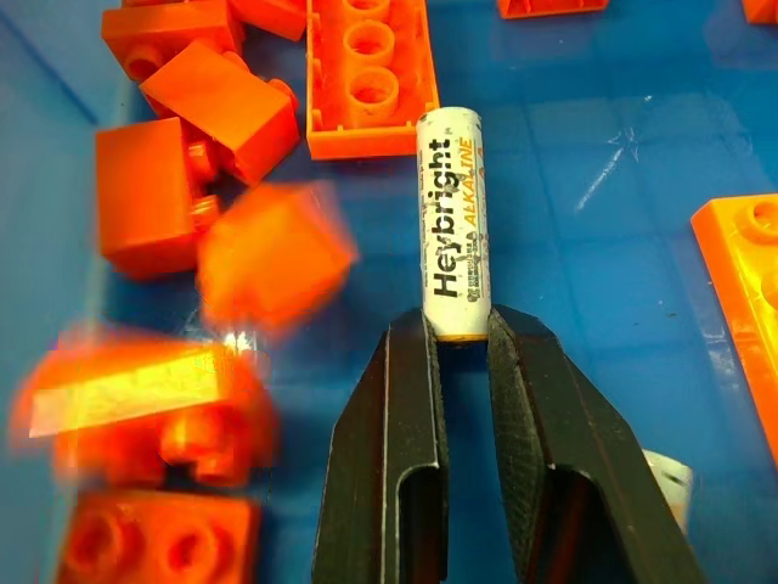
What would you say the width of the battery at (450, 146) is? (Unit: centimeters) 1.4
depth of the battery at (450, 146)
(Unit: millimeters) 102
